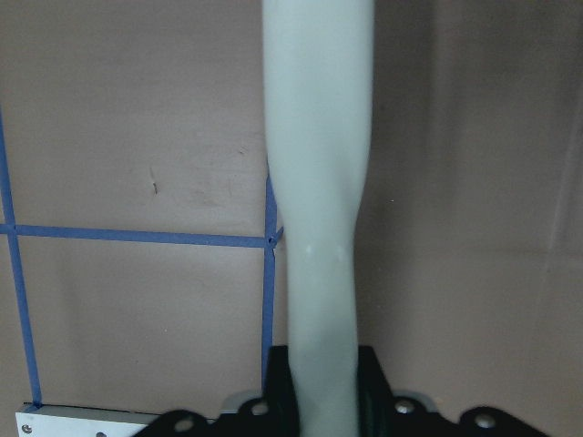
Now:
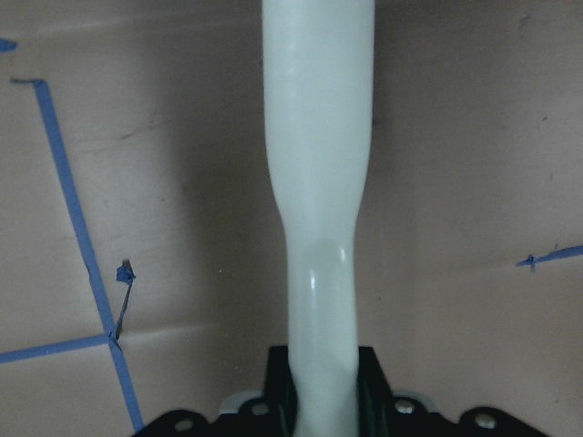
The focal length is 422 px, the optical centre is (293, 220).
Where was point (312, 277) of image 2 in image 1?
moved
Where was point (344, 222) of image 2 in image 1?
moved
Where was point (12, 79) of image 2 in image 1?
out of view
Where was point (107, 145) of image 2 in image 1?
hidden
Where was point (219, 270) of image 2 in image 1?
[390, 201]
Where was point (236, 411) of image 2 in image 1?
on the gripper
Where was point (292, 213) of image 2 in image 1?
moved
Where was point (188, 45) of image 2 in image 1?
out of view
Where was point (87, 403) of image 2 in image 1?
[225, 307]
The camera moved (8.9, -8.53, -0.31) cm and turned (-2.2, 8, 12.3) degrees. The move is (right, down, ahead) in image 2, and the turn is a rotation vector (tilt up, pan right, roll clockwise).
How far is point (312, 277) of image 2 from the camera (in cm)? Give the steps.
Match in image 1: it moved, so can't triangulate
Estimated depth ≈ 14.4 cm
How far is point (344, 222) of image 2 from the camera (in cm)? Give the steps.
Match in image 1: it moved, so can't triangulate
Estimated depth ≈ 15.0 cm
